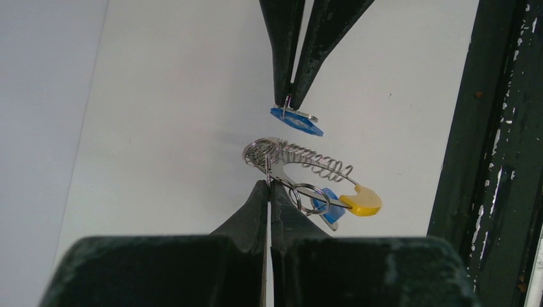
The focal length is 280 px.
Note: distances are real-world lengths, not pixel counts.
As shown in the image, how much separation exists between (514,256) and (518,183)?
71 millimetres

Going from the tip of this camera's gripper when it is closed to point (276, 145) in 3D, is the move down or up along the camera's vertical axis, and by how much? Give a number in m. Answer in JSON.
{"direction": "up", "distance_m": 0.024}

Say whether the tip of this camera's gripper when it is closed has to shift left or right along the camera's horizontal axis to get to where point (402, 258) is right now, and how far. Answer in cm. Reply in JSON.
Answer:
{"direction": "right", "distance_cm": 1.7}

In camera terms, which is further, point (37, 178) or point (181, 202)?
point (37, 178)

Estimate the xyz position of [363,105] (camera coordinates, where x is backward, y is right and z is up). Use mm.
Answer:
(-343, 112, 63)

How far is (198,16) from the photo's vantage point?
1.595ft

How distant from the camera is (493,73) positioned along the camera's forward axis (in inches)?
11.46

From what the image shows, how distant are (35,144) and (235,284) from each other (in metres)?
0.699

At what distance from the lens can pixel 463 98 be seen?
300mm

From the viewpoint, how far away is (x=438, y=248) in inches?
1.29

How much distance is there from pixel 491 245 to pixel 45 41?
2.560ft

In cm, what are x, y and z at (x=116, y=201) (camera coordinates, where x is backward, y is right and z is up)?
(-54.5, -31.2, -9.0)

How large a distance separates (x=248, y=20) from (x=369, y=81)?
8.72 inches

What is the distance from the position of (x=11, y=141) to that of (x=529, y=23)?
800 mm

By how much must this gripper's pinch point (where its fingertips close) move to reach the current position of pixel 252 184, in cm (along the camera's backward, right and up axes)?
(-25.8, -2.9, -2.5)

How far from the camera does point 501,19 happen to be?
0.955 ft

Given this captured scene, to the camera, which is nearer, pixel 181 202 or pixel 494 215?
pixel 494 215

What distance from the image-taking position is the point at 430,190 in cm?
30.3

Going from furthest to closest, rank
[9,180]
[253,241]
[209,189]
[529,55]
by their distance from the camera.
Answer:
[9,180] → [209,189] → [529,55] → [253,241]

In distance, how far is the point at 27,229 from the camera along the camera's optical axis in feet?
1.868

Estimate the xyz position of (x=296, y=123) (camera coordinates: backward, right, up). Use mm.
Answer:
(-148, 12, 17)

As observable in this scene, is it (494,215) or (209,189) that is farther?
(209,189)

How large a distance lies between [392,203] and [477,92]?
5.92 inches

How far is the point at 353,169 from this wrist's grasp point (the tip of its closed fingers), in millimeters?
218

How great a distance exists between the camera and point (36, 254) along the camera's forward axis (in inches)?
23.31

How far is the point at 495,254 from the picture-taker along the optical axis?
27.1 centimetres

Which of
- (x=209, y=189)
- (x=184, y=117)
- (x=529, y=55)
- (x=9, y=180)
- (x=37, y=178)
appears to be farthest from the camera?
(x=37, y=178)
